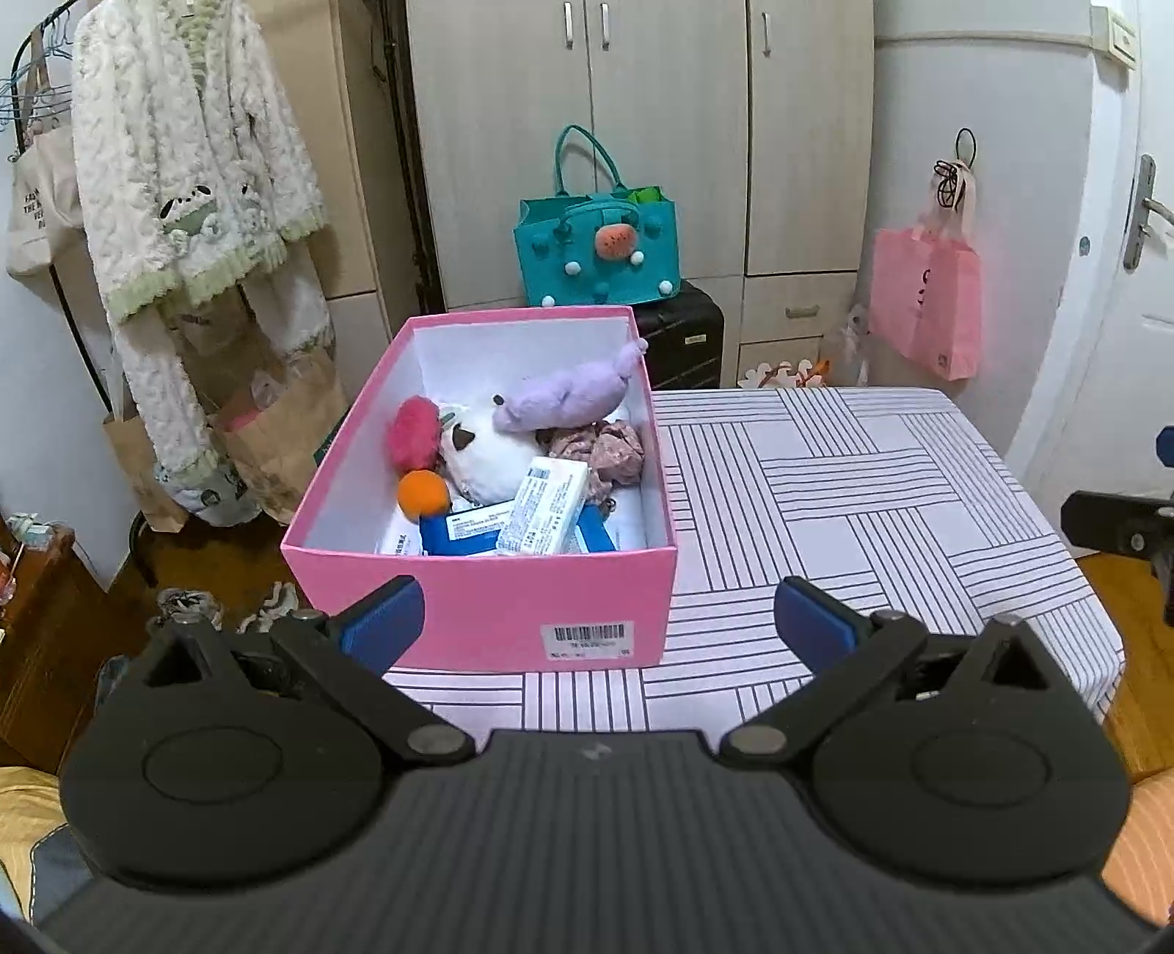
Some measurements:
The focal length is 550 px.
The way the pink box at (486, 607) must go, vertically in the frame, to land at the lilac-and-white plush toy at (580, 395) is up.
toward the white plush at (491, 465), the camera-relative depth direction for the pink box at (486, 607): farther
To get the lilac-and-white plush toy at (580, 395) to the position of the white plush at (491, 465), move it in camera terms 6.5 centimeters to the left, 4.9 centimeters down and 1.0 centimeters forward.
